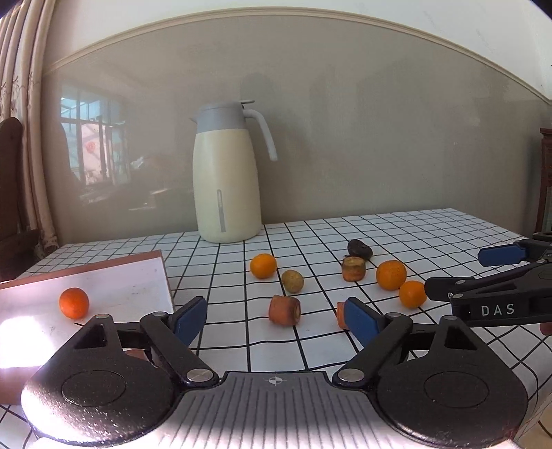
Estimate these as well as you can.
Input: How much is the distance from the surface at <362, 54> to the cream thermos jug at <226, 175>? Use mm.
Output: Around 502 mm, point to point.
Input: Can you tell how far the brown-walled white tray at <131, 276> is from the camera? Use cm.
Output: That's 32.7 cm.
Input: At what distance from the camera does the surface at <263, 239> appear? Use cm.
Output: Approximately 51.3 cm.
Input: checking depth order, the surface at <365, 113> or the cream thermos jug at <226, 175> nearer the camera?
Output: It looks like the cream thermos jug at <226, 175> is nearer.
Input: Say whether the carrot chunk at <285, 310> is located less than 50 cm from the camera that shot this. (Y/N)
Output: Y.
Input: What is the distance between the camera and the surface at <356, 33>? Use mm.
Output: Its depth is about 512 mm.
